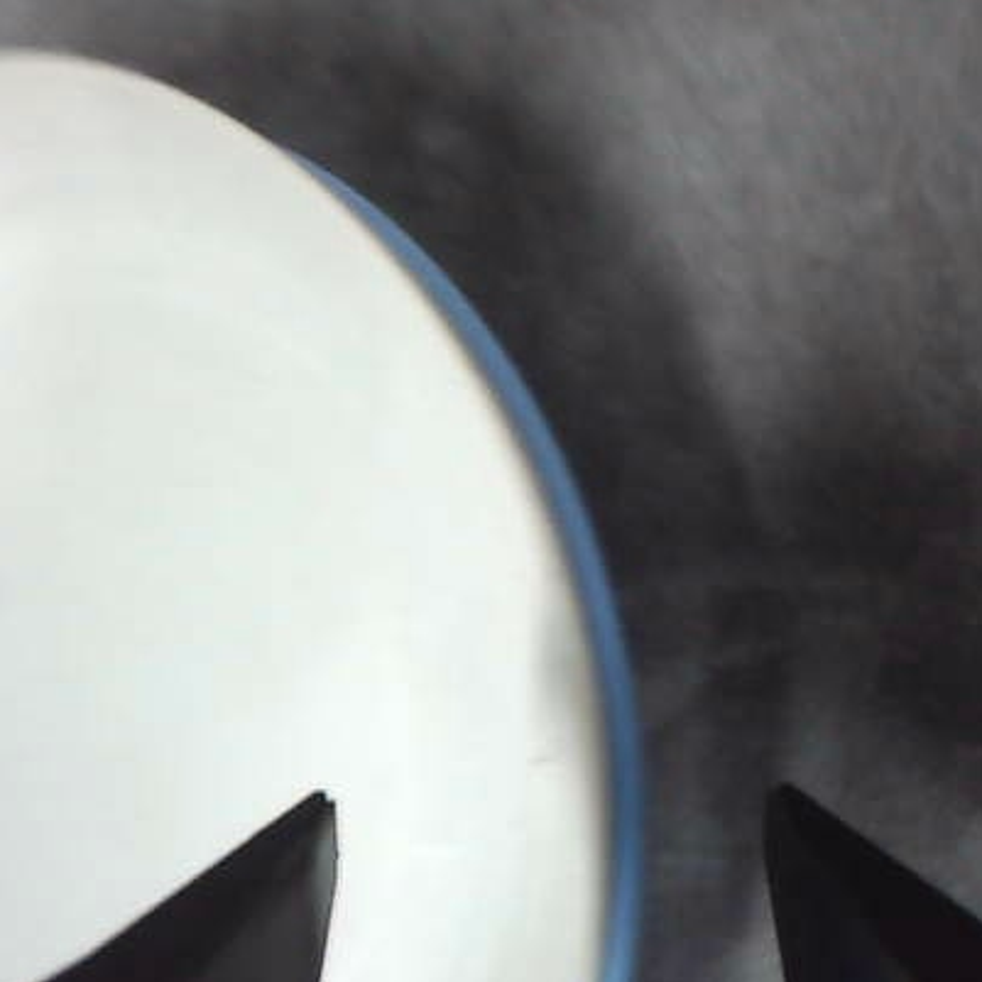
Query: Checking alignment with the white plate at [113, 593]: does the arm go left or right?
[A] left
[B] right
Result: A
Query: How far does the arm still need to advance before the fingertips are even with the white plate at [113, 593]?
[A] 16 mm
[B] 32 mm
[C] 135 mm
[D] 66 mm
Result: D
